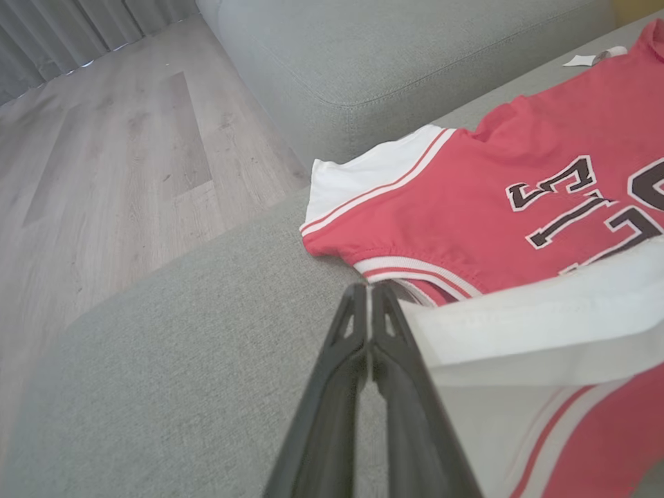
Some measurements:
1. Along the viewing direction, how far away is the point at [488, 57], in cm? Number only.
48.9
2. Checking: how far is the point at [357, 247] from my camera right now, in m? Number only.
0.224
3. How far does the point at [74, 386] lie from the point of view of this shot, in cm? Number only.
26.5
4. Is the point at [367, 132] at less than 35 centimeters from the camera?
no
